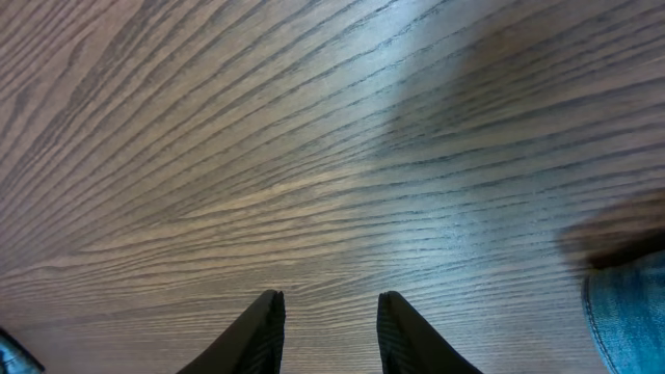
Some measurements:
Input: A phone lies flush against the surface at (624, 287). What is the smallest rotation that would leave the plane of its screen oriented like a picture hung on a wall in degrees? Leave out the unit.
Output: 11
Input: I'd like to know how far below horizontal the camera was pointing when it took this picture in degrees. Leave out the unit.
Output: 57
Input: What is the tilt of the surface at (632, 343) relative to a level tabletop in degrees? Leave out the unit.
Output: 16
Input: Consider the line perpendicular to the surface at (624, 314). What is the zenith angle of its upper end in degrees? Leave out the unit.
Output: 46
